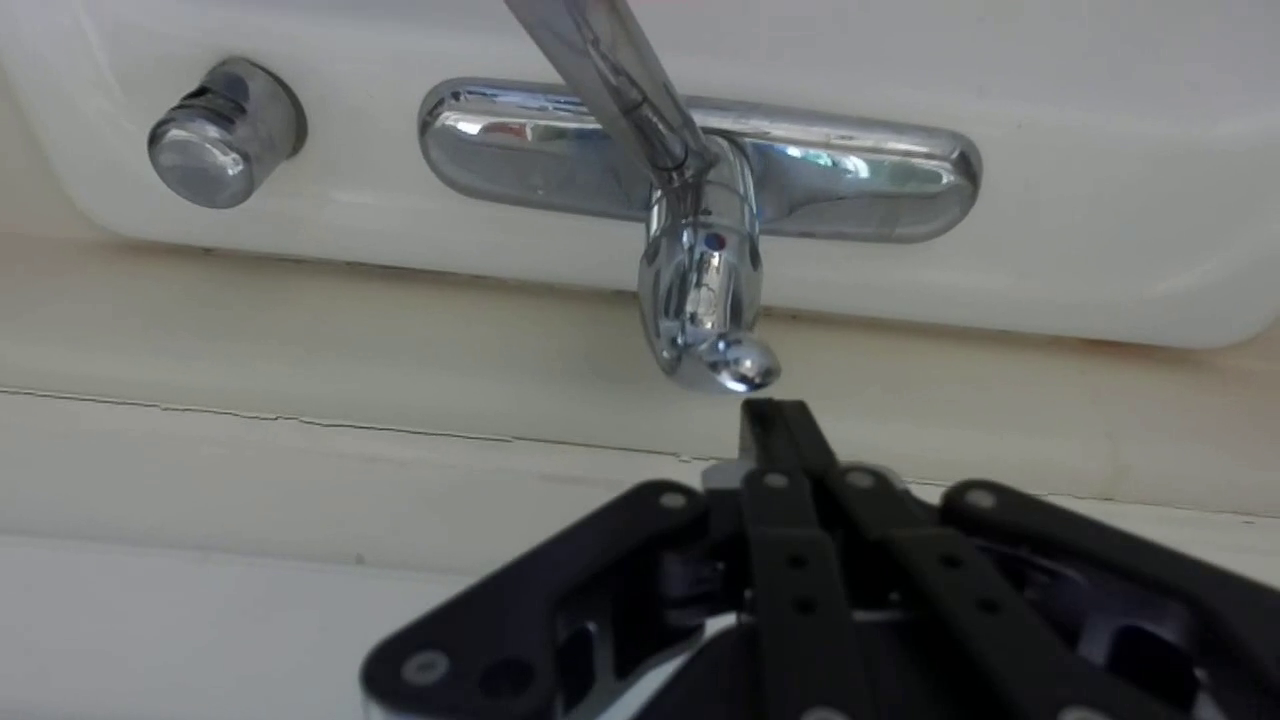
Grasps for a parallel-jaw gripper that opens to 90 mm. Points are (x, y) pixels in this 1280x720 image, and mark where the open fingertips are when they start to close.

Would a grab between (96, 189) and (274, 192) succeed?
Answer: No

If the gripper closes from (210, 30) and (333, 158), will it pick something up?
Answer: No

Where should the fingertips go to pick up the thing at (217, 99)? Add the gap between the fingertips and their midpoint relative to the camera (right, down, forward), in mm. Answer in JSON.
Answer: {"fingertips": [[167, 72], [292, 190]], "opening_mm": 64, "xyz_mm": [-179, -100, 320]}

